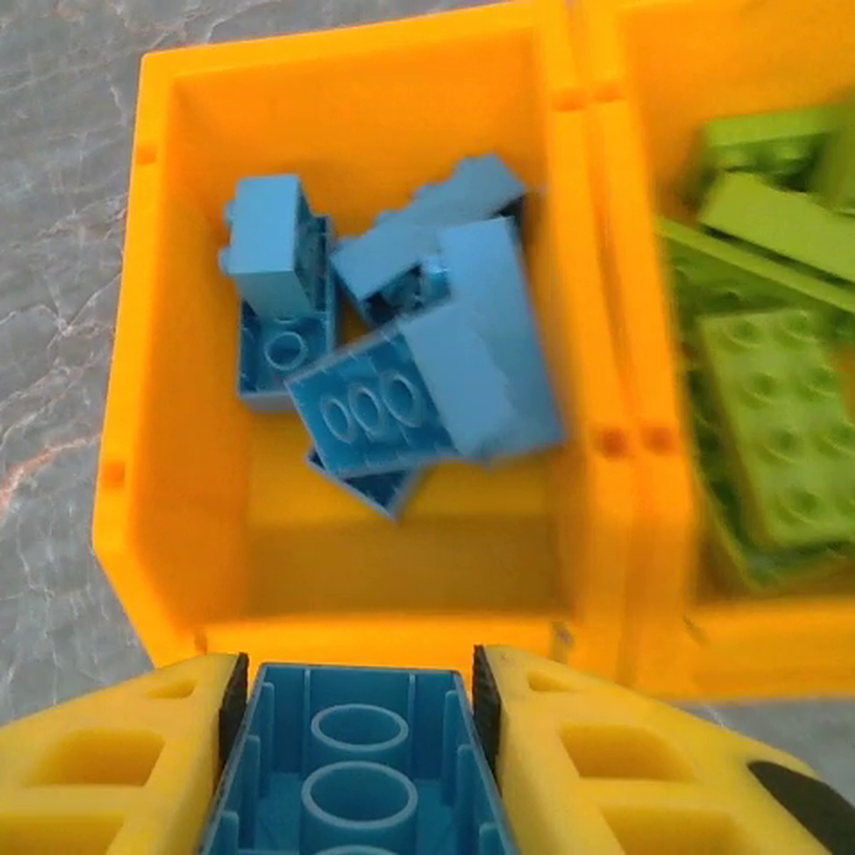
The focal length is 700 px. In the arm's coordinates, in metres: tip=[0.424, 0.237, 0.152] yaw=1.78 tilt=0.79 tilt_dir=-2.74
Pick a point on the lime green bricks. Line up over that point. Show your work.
Lime green bricks: pixel (781, 410)
Where the gripper would land: (361, 683)
Error right in the image ≈ 0.095 m
Error up in the image ≈ 0.064 m
Image right, in the arm's axes = (cos(yaw), sin(yaw)) = (cos(1.78), sin(1.78)) = (-0.208, 0.978)
Image up, in the arm's axes = (-sin(yaw), cos(yaw)) = (-0.978, -0.208)
Move = error right × image right + error up × image up = 0.095 × (-0.208, 0.978) + 0.064 × (-0.978, -0.208) = (-0.082, 0.080) m
New position = tip + move = (0.424, 0.237) + (-0.082, 0.080) = (0.342, 0.317) m
Length of the move = √((-0.082)² + 0.080²) = 0.115 m
Lined up already (within 0.02 m)? 0.115 ≥ 0.02, so no
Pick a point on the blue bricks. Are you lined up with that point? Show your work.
Blue bricks: pixel (407, 383)
Where the gripper would land: (361, 683)
Error right in the image ≈ -0.001 m
Error up in the image ≈ 0.070 m
Image right, in the arm's axes = (cos(yaw), sin(yaw)) = (cos(1.78), sin(1.78)) = (-0.208, 0.978)
Image up, in the arm's axes = (-sin(yaw), cos(yaw)) = (-0.978, -0.208)
Move = error right × image right + error up × image up = -0.001 × (-0.208, 0.978) + 0.070 × (-0.978, -0.208) = (-0.068, -0.016) m
New position = tip + move = (0.424, 0.237) + (-0.068, -0.016) = (0.356, 0.221) m
Length of the move = √((-0.068)² + (-0.016)²) = 0.070 m
Lined up (within 0.02 m)? 0.070 ≥ 0.02, so no
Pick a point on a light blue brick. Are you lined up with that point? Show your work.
Light blue brick: pixel (355, 770)
Where the gripper would land: (361, 683)
Error right in the image ≈ 0.005 m
Error up in the image ≈ -0.007 m
Image right, in the arm's axes = (cos(yaw), sin(yaw)) = (cos(1.78), sin(1.78)) = (-0.208, 0.978)
Image up, in the arm's axes = (-sin(yaw), cos(yaw)) = (-0.978, -0.208)
Move = error right × image right + error up × image up = 0.005 × (-0.208, 0.978) + (-0.007) × (-0.978, -0.208) = (0.006, 0.006) m
New position = tip + move = (0.424, 0.237) + (0.006, 0.006) = (0.430, 0.243) m
Length of the move = √(0.006² + 0.006²) = 0.008 m
Lined up (within 0.02 m)? 0.008 < 0.02, so yes
